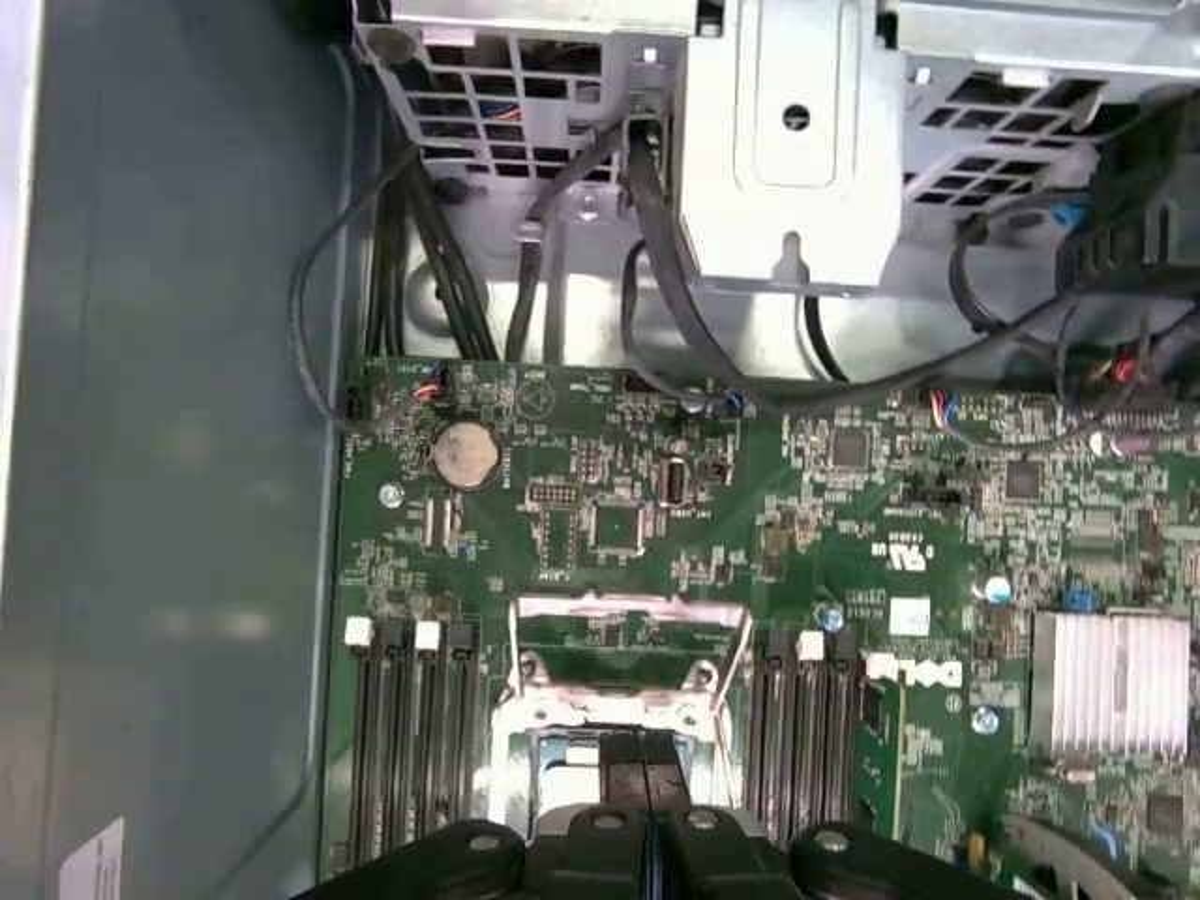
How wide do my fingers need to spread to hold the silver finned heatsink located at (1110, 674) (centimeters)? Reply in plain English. The silver finned heatsink located at (1110, 674) is roughly 4.7 centimeters across.
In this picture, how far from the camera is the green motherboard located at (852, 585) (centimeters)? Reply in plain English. From the viewpoint of this photo, the green motherboard located at (852, 585) is 24.0 centimeters away.
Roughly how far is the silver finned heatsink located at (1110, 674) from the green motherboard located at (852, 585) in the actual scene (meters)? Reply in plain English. The silver finned heatsink located at (1110, 674) and the green motherboard located at (852, 585) sit about 0.083 meters from each other.
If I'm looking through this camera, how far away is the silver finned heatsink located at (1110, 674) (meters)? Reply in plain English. The camera sees the silver finned heatsink located at (1110, 674) at a depth of 0.230 meters.
